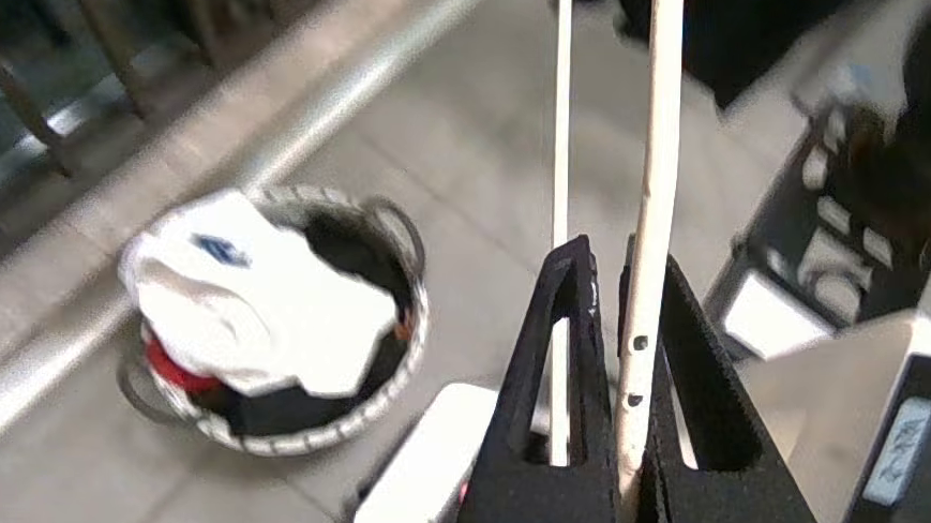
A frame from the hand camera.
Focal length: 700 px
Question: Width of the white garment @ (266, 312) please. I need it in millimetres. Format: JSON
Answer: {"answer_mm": 205}

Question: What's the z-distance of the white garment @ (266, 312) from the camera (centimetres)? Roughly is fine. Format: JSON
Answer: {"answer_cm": 83}

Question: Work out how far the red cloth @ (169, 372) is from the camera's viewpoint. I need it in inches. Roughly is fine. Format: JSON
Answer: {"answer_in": 34}

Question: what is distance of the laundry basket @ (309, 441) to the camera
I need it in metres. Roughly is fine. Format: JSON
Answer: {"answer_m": 0.90}

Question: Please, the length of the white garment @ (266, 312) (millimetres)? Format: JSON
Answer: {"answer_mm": 314}

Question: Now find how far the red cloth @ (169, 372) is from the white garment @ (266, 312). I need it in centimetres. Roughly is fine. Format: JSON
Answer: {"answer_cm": 16}

